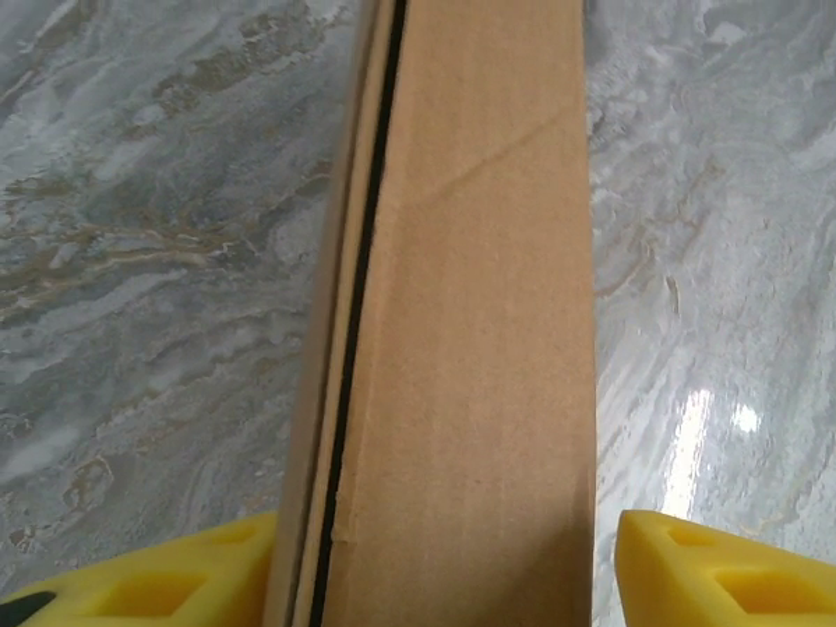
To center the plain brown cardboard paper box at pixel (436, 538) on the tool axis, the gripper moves 0.4 cm to the left and 1.3 cm up.
